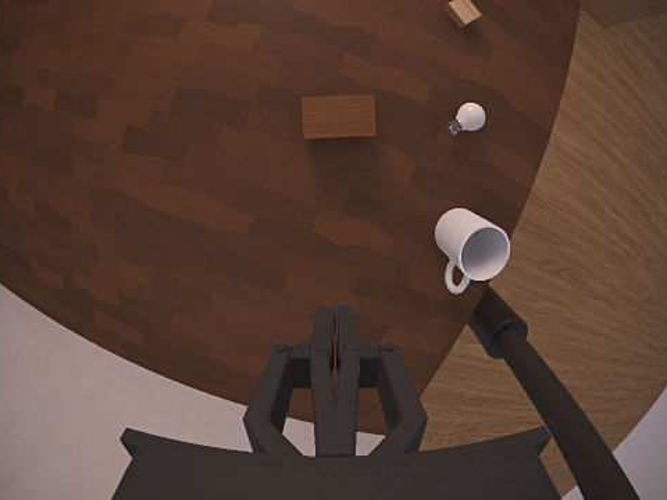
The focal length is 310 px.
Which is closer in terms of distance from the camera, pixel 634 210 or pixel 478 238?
pixel 478 238

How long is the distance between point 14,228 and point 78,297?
23.9 centimetres

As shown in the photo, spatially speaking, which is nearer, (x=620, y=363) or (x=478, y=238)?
(x=478, y=238)

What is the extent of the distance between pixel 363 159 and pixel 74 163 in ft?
1.577

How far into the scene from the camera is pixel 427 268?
1.466 ft

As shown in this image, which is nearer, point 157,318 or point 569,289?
point 157,318

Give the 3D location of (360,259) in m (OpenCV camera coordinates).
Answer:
(0.039, 0.013, 0.441)

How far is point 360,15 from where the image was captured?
32.6cm

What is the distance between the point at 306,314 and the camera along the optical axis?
1.545ft

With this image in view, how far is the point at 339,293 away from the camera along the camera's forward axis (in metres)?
0.459

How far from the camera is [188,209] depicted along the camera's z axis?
1.355ft

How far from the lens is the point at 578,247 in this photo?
4.084 feet

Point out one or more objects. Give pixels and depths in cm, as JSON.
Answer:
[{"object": "mug", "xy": [477, 250], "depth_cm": 41.3}, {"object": "bulb", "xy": [467, 118], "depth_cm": 34.3}, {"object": "block", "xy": [338, 117], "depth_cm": 33.1}]

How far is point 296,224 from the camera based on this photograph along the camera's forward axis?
0.423 m

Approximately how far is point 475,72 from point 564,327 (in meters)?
1.711

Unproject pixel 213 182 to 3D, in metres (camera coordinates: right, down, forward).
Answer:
(-0.168, -0.094, 0.401)

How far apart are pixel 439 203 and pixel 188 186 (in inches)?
14.10

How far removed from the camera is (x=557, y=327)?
55.32 inches
